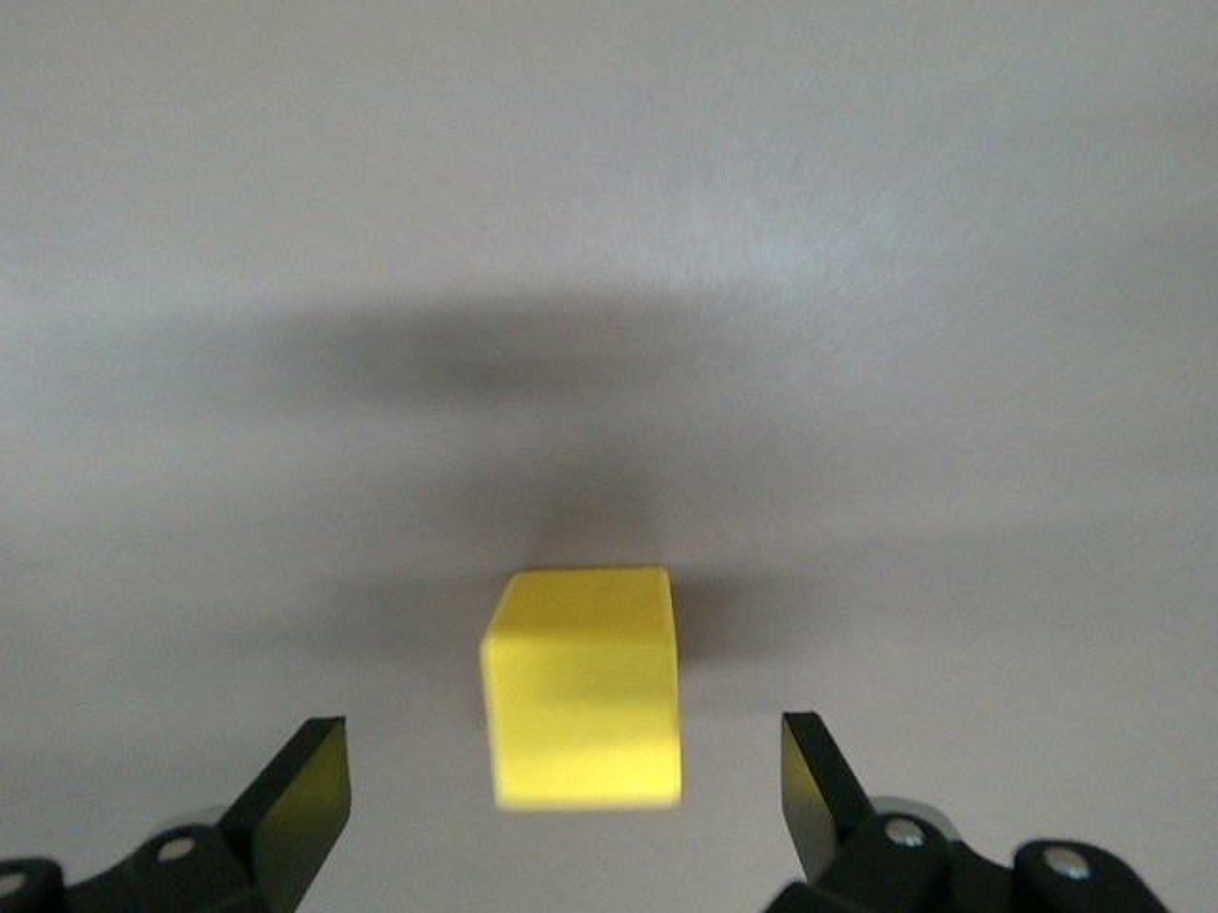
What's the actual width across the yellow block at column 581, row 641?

My estimate is 4.9 cm.

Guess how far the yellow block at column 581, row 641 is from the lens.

19.0 cm, roughly.

